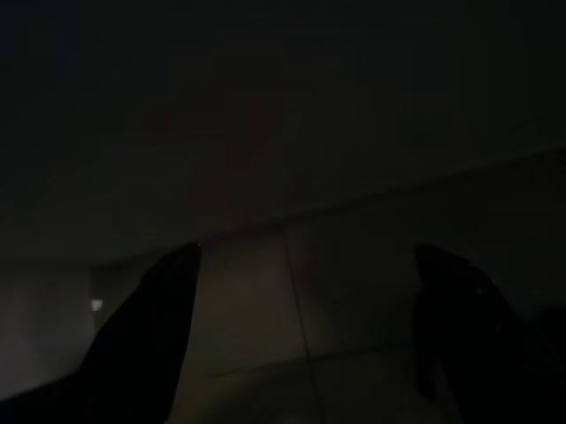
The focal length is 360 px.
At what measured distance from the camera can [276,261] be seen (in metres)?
0.687

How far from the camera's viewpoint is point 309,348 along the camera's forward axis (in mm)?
658

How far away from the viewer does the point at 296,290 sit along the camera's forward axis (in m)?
0.673

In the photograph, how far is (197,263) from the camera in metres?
0.105

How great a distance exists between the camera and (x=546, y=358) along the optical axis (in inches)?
2.42
